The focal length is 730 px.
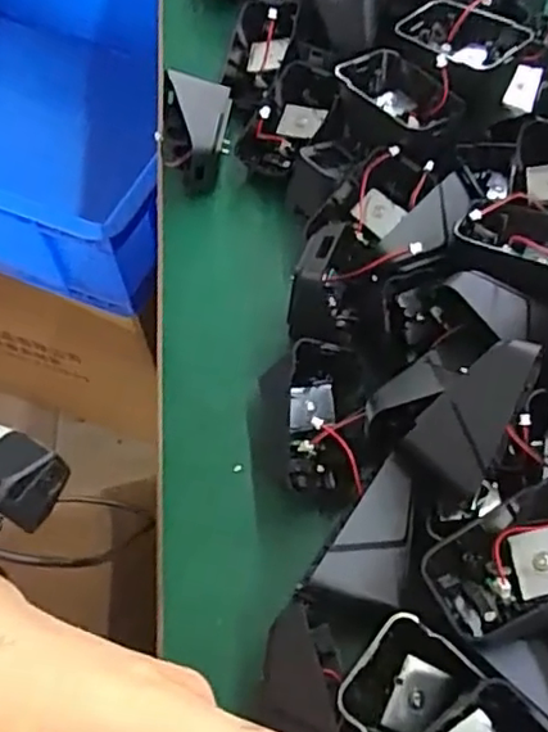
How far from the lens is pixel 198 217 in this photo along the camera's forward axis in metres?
0.43

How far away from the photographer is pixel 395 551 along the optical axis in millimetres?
292

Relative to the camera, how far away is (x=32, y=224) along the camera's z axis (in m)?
0.68

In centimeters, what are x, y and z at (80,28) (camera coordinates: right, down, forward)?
(-24.4, -43.4, 96.4)

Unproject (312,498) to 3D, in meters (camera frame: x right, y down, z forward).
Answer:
(0.020, 0.062, 0.340)

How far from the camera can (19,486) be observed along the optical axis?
26.2 cm

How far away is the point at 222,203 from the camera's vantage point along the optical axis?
0.43 meters

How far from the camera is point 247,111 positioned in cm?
46.0

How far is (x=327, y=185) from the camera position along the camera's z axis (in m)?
0.40

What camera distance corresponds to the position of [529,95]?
43.6 cm

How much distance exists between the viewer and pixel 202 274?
41.3 centimetres

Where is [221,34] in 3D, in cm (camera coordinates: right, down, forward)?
(-3.3, -22.7, 50.6)
